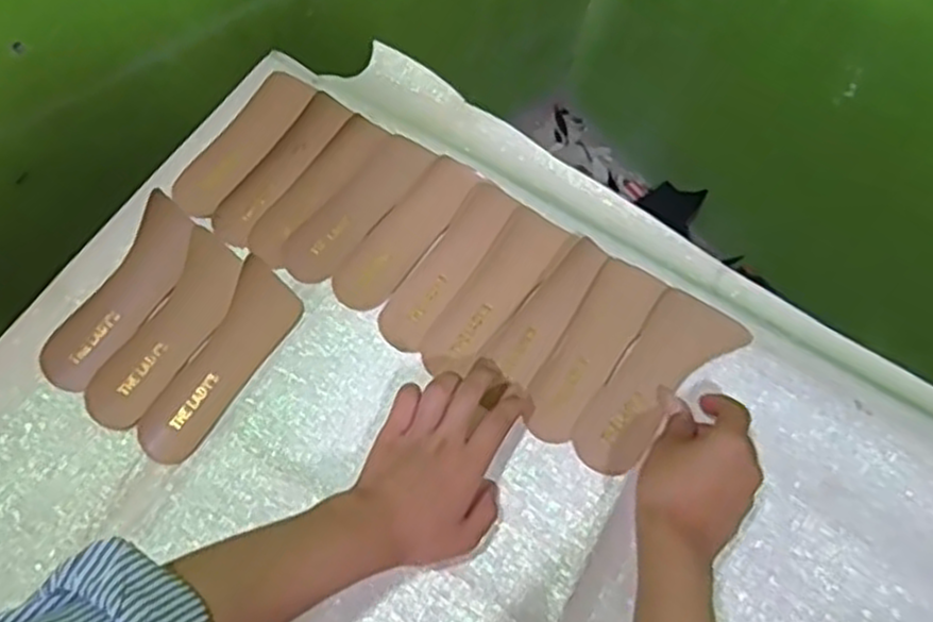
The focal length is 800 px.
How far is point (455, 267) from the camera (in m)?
0.61
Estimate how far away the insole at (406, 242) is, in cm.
63.2
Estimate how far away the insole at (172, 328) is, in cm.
58.6
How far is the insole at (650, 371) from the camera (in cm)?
57.0
